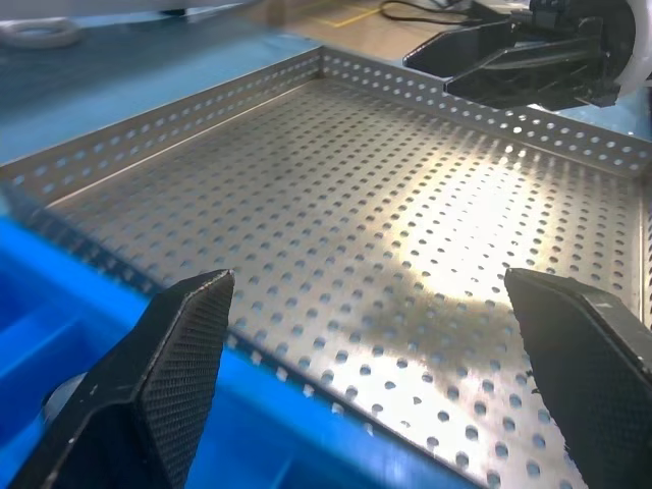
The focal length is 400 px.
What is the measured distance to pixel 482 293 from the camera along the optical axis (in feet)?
0.867

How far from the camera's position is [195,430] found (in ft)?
0.248

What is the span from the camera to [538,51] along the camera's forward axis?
0.674ft

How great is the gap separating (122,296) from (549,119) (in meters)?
0.446

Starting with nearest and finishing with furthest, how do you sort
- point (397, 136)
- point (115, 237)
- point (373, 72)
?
point (115, 237) < point (397, 136) < point (373, 72)

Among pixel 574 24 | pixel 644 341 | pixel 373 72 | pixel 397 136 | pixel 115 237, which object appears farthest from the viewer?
pixel 373 72

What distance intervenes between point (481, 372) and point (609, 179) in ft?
0.968

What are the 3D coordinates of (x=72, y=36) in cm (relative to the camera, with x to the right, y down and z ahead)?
(-37.6, -31.7, 58.6)

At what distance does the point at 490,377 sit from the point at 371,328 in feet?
0.230

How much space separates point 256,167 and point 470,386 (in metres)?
0.254

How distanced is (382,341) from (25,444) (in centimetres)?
17.1

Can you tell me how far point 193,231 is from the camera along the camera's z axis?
0.294m

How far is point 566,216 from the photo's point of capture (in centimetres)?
33.7

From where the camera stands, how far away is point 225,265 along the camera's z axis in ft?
0.885

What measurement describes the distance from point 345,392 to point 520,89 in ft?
0.612

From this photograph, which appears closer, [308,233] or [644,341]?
[644,341]

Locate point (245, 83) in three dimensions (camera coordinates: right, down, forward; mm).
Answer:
(-88, -182, 437)

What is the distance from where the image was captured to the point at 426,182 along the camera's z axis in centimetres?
36.0

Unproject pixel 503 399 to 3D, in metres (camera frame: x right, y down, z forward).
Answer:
(0.094, 0.080, 0.208)

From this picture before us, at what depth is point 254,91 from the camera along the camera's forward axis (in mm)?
452

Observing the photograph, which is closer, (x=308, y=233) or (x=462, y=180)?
(x=308, y=233)

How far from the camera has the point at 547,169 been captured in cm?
40.0

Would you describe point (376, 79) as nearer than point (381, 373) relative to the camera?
No
